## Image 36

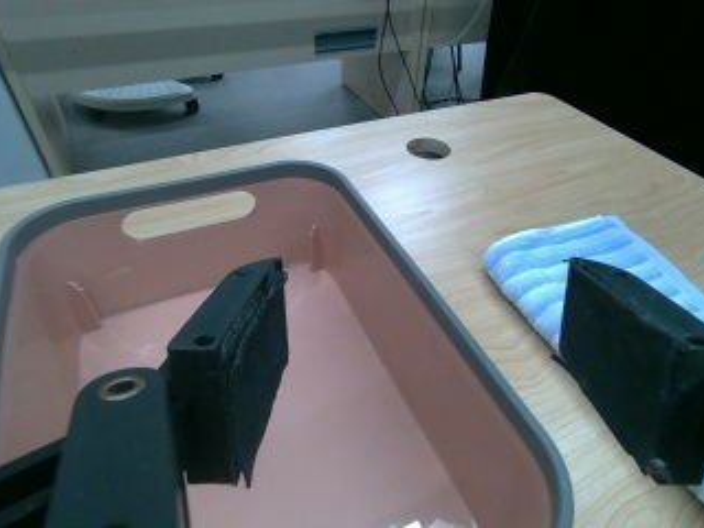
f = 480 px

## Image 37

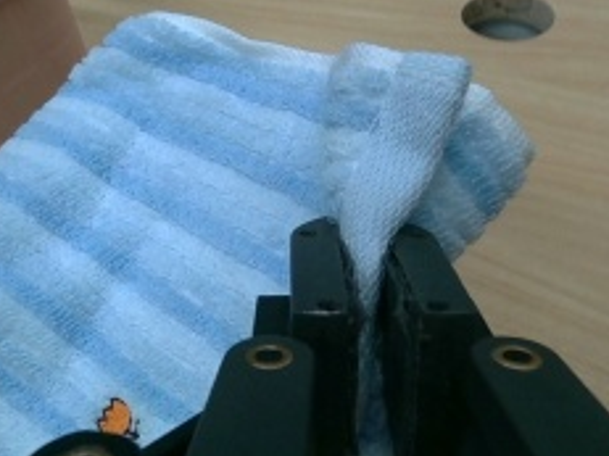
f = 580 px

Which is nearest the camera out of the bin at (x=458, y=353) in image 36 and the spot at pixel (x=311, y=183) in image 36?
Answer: The bin at (x=458, y=353) in image 36 is closest.
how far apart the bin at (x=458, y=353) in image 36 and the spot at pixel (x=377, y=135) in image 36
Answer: Estimated: 381 mm.
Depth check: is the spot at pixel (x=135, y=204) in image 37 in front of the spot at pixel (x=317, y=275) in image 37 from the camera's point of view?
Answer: No
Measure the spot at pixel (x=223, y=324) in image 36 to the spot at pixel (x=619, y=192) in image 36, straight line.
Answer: It comes to 499 mm.
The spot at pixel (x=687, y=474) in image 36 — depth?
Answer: 70 mm, roughly.
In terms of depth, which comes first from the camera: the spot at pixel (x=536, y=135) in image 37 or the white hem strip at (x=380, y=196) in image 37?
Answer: The white hem strip at (x=380, y=196) in image 37, by the look of it.
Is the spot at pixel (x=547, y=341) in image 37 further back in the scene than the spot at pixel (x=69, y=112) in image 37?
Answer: Yes
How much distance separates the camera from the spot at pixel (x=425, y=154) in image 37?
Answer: About 100 mm.
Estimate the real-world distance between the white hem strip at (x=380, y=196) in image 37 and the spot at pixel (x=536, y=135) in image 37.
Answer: About 185 mm, straight-line.
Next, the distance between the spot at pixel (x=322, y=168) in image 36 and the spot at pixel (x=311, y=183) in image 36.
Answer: Just about 15 mm.
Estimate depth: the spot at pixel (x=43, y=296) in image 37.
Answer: 125 mm from the camera.
